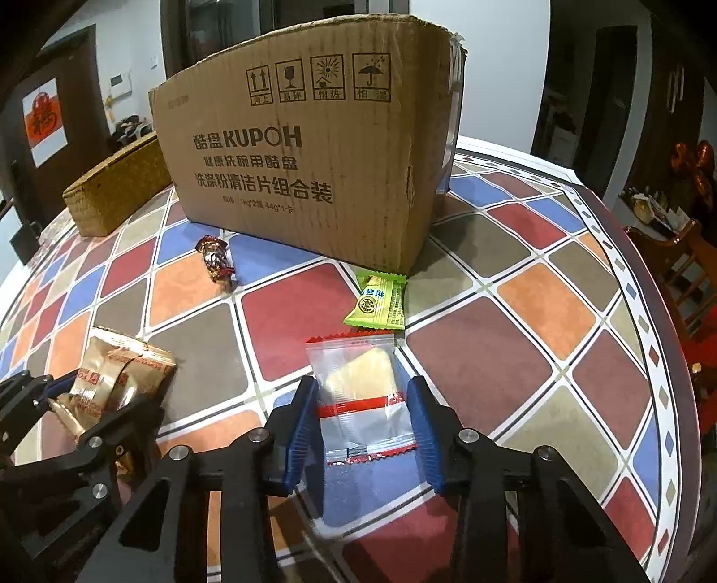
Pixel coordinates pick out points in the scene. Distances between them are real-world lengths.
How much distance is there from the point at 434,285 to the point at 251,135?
14.9 centimetres

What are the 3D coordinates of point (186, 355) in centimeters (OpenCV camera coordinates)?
(-10.6, 2.8, 14.0)

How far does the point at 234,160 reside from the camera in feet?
0.497

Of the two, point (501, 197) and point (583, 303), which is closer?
point (583, 303)

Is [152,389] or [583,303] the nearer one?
[152,389]

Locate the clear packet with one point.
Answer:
(361, 395)

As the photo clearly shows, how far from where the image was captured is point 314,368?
0.127 meters

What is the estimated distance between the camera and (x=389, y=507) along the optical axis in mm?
93

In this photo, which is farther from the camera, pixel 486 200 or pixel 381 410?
pixel 486 200

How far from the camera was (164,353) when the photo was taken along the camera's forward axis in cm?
13.2

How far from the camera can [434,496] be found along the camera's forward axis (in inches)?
3.74

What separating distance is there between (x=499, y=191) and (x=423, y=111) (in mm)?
229

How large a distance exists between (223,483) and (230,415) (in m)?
0.070

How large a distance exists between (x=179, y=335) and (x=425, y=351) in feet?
0.494

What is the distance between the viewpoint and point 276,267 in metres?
0.187

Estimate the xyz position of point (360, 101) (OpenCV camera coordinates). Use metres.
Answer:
(-0.001, -0.092, 0.097)

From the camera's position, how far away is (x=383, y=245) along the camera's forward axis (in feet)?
0.525

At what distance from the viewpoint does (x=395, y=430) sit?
11.3 cm
